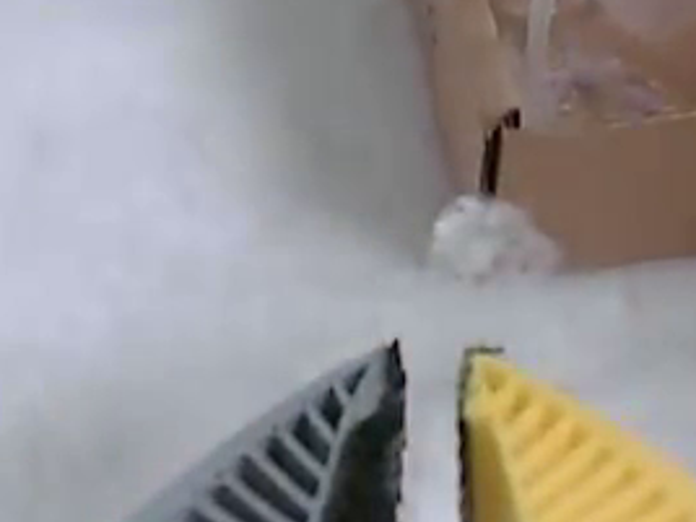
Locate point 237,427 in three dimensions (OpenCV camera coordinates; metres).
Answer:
(-0.017, 0.026, 0.194)

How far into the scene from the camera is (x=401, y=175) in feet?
0.706

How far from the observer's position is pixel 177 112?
224 mm

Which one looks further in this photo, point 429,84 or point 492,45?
point 429,84

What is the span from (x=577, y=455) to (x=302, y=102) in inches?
5.07

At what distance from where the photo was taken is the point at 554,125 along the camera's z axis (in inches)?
6.39

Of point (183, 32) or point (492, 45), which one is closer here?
point (492, 45)

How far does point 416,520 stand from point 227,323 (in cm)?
4.6

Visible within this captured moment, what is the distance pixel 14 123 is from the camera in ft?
0.735

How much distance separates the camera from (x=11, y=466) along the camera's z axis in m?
0.194

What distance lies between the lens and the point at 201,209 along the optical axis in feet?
0.701

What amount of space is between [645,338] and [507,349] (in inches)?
0.93

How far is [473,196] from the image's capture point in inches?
7.23

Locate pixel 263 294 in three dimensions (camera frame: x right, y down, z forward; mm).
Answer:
(-14, 6, 205)

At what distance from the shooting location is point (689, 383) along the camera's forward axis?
193 mm

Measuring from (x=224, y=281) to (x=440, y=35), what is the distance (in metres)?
0.056

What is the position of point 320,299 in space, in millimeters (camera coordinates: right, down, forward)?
(-5, 7, 204)

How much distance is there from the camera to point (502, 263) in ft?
0.650

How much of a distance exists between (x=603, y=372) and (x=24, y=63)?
12.3cm

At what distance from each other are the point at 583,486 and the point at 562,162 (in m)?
0.074
